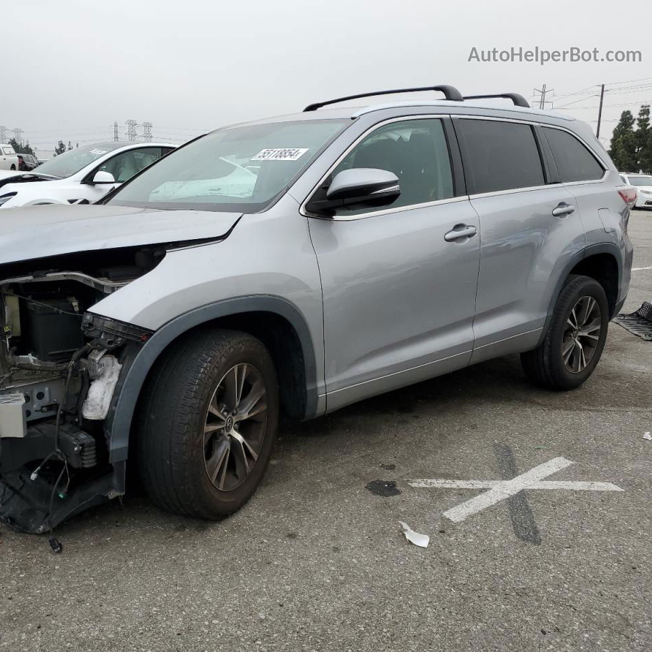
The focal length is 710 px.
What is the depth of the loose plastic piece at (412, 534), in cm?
295.3
